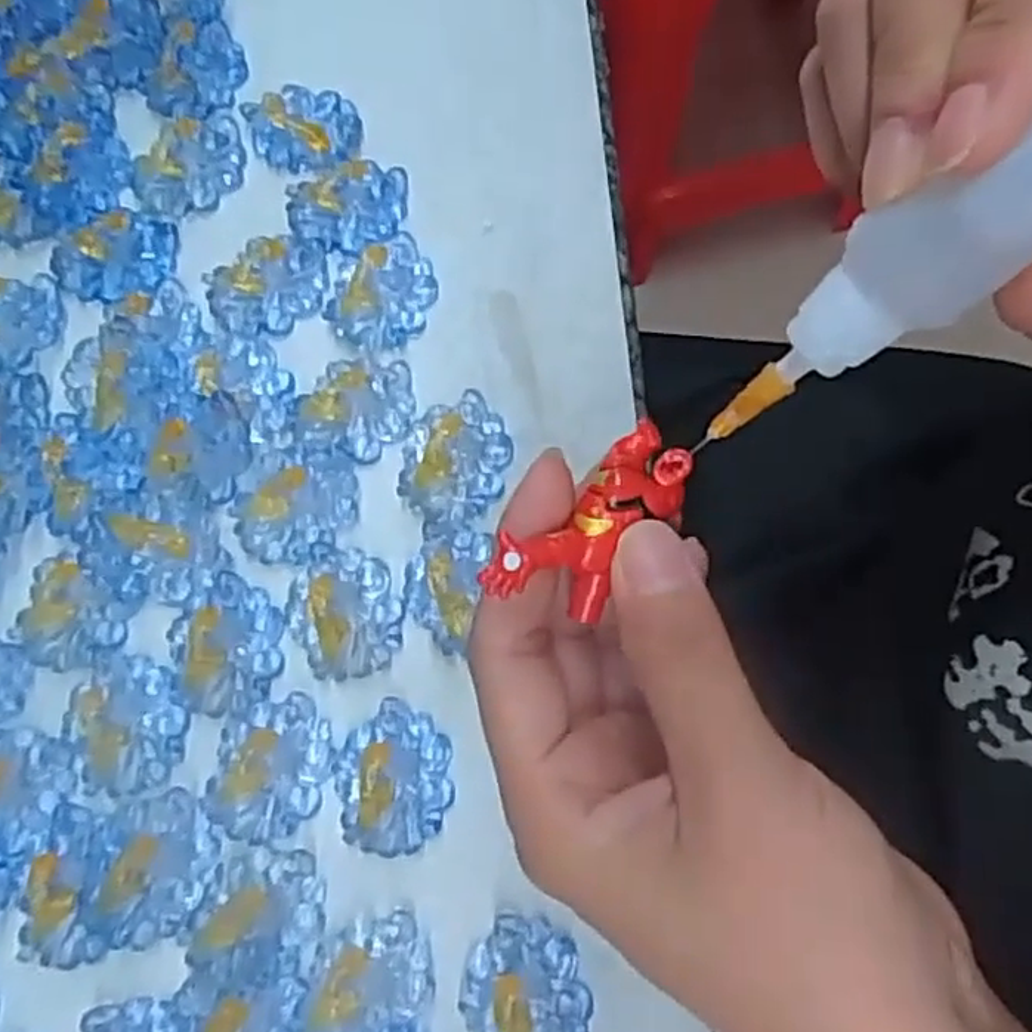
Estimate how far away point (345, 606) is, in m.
0.253
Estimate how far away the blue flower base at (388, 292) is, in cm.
29.0
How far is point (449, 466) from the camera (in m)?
0.273
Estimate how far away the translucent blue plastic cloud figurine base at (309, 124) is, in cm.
30.2
